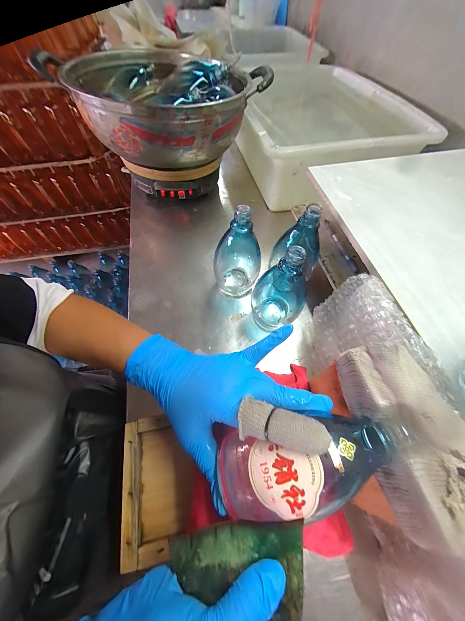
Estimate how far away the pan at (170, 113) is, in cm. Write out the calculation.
Endpoints: (31, 53), (264, 91)
Physical size ≈ 50.1 cm
Apparent size = √((264 − 31)² + (91 − 53)²) = 236 px
Focal length ≈ 210 px
Distance = focal length × physical size ÷ apparent size = 210 × 50.1 ÷ 236 = 44.6 cm
